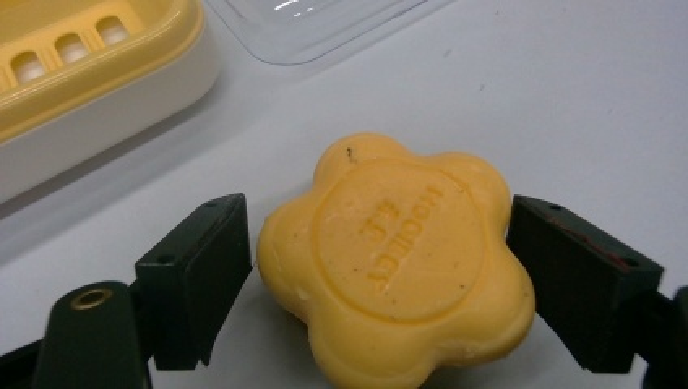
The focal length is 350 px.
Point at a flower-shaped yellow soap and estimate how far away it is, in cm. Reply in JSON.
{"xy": [388, 263], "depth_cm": 7.3}
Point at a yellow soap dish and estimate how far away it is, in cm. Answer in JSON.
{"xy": [111, 60], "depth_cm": 10.2}
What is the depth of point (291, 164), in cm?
12.6
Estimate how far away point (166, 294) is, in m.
0.062
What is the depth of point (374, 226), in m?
0.077
